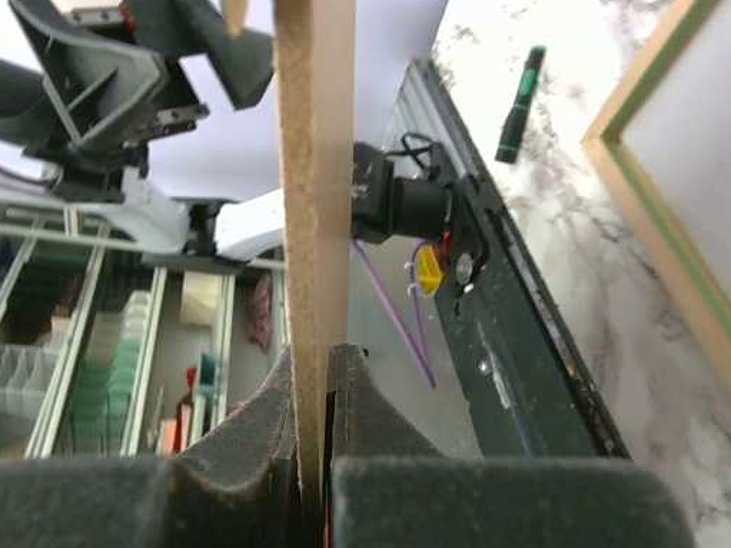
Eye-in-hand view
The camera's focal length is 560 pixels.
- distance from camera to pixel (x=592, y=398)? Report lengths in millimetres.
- 370 mm
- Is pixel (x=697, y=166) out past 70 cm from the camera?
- No
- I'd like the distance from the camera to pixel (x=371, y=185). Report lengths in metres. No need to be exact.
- 0.54 m
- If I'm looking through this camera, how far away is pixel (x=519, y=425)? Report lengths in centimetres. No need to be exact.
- 44 cm
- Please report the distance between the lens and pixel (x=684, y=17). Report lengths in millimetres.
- 316 mm
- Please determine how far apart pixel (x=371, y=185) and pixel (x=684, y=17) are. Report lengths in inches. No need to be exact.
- 11 in
